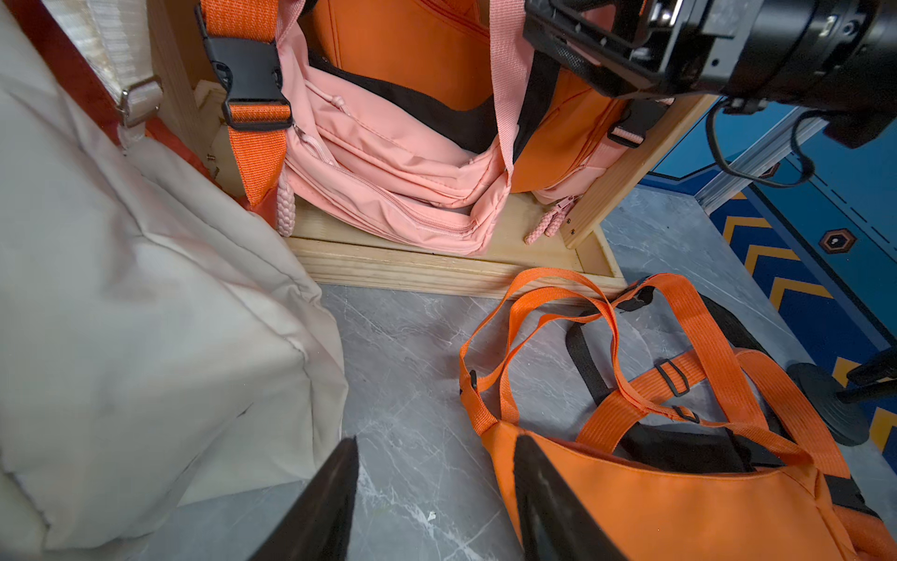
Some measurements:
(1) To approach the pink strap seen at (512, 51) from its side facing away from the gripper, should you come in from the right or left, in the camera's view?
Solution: Right.
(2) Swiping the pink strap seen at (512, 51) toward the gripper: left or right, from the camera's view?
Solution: Left.
